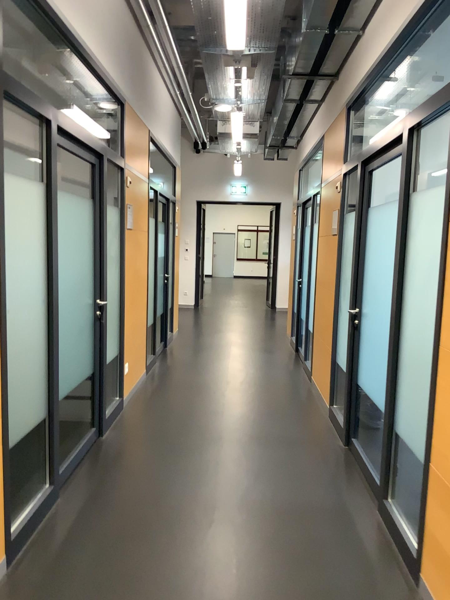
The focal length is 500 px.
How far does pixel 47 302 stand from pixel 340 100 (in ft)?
9.60

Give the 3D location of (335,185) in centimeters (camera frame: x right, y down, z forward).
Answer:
(92, -95, 420)

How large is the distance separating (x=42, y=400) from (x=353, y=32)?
314 centimetres

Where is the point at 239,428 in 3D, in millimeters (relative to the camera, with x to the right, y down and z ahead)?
(104, 1036, 3965)

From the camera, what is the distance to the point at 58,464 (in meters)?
2.86

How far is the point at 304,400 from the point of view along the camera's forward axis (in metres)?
4.72

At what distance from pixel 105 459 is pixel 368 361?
186cm

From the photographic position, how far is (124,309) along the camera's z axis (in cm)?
438

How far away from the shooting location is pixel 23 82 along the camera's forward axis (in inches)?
88.3

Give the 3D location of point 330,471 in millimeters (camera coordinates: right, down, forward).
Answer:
(682, 1128, 3264)

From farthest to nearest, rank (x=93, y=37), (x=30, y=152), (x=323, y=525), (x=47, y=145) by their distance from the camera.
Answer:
(x=93, y=37), (x=323, y=525), (x=47, y=145), (x=30, y=152)

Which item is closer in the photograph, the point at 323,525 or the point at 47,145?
the point at 47,145

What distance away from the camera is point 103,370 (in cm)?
369

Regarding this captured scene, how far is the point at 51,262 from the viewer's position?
251cm

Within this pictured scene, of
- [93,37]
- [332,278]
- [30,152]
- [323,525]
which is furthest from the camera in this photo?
[332,278]

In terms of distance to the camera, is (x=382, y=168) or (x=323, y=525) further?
(x=382, y=168)

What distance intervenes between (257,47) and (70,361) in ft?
10.7

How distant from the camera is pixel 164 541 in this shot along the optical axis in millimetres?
2445

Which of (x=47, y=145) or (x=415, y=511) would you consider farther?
(x=47, y=145)

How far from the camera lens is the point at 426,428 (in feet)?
6.90

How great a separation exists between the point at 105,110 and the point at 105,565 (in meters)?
2.97

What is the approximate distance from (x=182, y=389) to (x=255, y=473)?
1.87 meters

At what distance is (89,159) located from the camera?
10.8 ft
